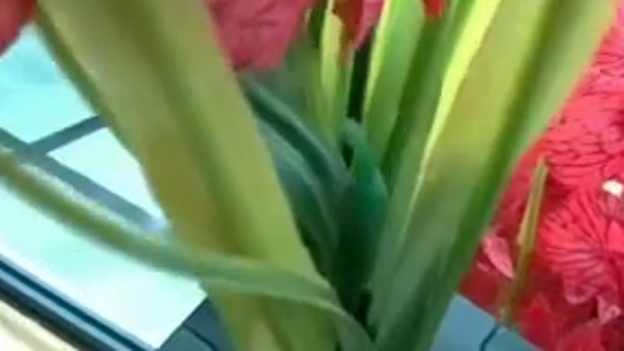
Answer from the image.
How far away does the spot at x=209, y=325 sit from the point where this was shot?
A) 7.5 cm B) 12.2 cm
A
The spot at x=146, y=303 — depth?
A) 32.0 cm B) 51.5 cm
B
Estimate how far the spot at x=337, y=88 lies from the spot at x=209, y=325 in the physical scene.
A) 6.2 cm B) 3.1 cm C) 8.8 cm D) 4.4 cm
B
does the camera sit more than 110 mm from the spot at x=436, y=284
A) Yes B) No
B
